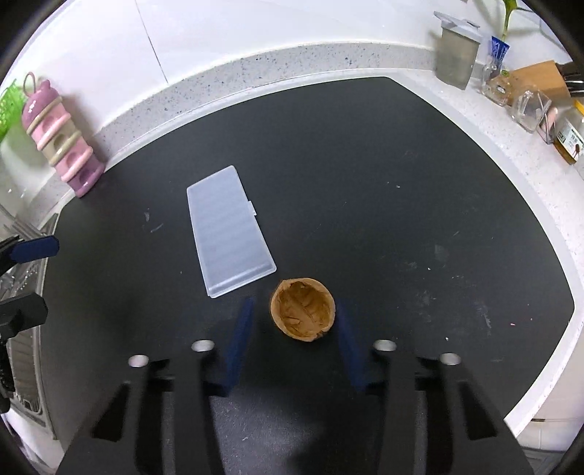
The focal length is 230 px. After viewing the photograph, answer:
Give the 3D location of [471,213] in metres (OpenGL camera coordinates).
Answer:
(0.155, 0.030, -0.148)

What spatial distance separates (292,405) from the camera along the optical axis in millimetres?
106

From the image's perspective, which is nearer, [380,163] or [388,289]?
[388,289]

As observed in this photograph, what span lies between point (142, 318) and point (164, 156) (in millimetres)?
197

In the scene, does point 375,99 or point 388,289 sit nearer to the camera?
point 388,289

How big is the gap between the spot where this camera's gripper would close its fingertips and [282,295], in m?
0.014

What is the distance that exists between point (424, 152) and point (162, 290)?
26.9 cm

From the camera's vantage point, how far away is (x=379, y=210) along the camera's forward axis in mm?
158

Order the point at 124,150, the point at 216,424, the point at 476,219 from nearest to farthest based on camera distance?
the point at 216,424, the point at 476,219, the point at 124,150

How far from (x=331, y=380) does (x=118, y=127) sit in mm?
431

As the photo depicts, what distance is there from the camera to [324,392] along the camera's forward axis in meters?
0.108

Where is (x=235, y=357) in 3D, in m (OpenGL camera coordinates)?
(-0.022, -0.042, -0.076)

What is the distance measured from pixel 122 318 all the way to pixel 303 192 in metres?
0.185

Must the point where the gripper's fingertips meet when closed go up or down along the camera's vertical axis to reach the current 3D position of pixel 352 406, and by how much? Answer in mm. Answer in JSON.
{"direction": "down", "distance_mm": 54}

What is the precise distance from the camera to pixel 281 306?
0.401ft

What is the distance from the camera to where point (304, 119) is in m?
0.224

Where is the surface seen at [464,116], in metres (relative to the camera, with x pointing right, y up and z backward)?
(0.261, 0.202, -0.222)

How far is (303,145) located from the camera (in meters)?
0.201

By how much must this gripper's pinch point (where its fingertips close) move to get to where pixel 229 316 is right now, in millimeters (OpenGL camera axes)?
(-42, -7, -6)

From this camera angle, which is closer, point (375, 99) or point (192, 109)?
point (375, 99)

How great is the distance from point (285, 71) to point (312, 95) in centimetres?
9.1

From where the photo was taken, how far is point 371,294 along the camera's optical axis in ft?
0.432

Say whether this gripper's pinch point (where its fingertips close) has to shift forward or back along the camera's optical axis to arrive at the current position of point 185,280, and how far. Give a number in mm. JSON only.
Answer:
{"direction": "forward", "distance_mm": 21}

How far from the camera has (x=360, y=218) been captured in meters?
0.157

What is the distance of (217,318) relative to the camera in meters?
0.135

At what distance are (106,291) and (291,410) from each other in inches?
7.44

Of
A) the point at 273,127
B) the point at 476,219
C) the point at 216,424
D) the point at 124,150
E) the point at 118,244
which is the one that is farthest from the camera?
the point at 124,150
